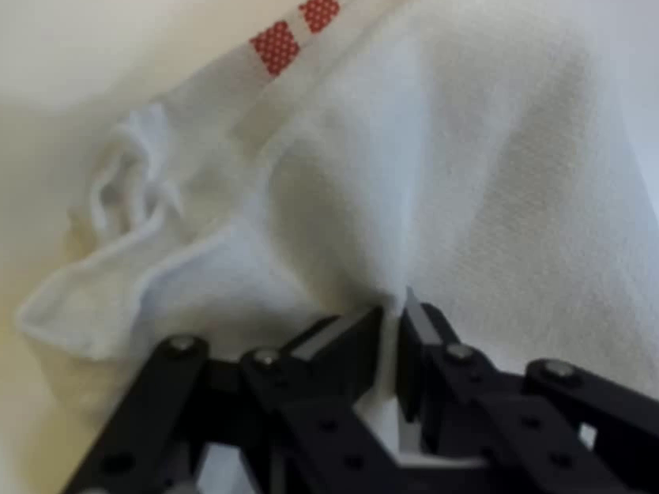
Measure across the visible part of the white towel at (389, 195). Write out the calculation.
Physical span ≈ 15.7 cm
Endpoints: (83, 197), (645, 194)
Span in the image = √((645 - 83)² + (197 - 194)²) = 562 px
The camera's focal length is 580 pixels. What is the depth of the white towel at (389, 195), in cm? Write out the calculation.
Distance from the camera = focal length · physical span / span in the image = 580 · 15.7 / 562 = 16.2 cm
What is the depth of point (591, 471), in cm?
8.7
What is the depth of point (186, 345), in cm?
13.2
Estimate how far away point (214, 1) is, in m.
0.155
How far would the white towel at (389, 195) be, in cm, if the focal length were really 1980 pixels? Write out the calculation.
Distance from the camera = focal length · physical span / span in the image = 1980 · 15.7 / 562 = 55.3 cm
